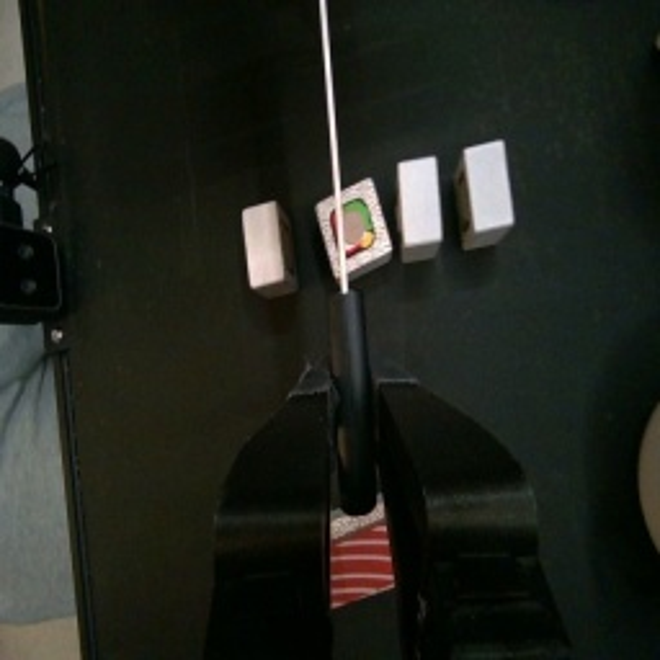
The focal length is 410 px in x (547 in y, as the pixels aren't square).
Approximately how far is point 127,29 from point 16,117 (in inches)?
4.01

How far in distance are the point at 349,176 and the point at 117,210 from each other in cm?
16.9

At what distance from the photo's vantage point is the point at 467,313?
0.252 meters

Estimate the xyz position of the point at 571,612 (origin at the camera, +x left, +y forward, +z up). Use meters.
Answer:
(-0.139, 0.233, -0.124)

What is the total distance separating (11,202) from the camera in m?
0.278

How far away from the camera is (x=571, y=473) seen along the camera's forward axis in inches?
9.37

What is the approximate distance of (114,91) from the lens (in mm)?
298

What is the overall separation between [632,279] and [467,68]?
14.1 centimetres

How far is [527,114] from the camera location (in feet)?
0.835

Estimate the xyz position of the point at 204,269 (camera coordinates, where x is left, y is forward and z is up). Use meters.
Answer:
(0.087, 0.278, 0.030)

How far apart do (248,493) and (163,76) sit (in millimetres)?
292

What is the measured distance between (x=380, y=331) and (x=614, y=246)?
0.147 metres

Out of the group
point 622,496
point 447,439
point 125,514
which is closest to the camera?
point 447,439

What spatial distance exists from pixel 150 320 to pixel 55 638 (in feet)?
0.618

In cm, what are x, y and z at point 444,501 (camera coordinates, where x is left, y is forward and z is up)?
(-2.0, 7.2, -2.3)

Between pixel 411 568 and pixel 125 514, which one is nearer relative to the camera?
pixel 411 568

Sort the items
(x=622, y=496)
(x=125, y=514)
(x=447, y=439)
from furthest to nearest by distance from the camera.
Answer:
(x=125, y=514)
(x=622, y=496)
(x=447, y=439)

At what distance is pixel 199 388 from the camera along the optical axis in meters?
0.273

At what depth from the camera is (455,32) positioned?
0.868 feet

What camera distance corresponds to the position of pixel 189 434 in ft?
0.892

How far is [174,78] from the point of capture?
292 mm

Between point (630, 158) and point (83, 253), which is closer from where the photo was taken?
point (630, 158)

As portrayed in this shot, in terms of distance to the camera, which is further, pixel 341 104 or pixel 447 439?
pixel 341 104
